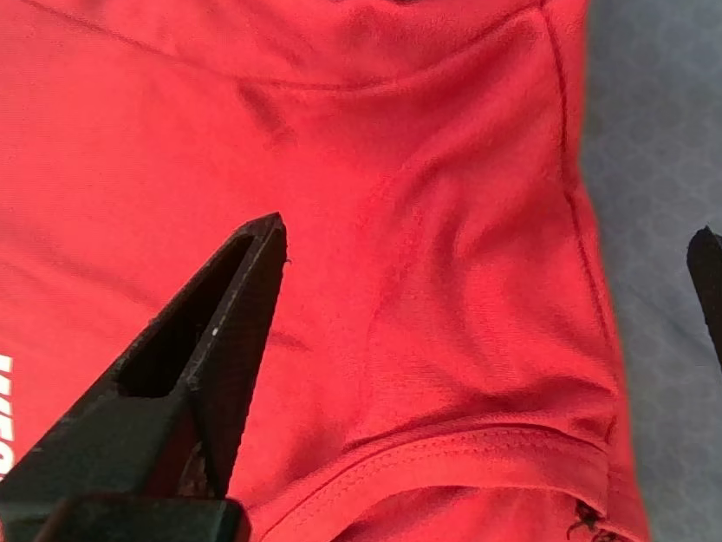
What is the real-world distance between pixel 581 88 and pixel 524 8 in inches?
0.87

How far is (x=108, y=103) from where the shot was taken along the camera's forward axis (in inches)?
6.74

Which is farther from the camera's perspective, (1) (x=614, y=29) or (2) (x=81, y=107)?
(2) (x=81, y=107)

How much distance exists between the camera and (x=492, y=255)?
129 mm

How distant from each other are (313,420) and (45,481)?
4.32 inches

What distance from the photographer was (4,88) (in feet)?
0.604

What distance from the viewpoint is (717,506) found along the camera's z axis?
13.6cm

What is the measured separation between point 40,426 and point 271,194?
126 mm

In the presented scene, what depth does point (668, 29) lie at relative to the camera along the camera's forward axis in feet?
0.397

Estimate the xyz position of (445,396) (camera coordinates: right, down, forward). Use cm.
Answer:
(2.1, 3.2, 14.0)

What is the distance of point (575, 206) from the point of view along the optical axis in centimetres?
12.7

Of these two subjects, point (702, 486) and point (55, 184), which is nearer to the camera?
point (702, 486)

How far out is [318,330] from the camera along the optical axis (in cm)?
16.4

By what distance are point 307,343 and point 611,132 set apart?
0.334 feet

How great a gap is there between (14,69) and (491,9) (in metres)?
0.145

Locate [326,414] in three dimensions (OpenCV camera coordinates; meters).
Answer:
(-0.010, 0.043, 0.170)

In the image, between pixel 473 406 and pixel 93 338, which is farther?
pixel 93 338

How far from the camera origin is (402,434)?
0.484 feet

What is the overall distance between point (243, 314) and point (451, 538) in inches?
3.91

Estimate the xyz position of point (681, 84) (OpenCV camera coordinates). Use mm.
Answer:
(76, -44, 122)

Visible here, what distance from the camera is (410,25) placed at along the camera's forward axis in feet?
0.418
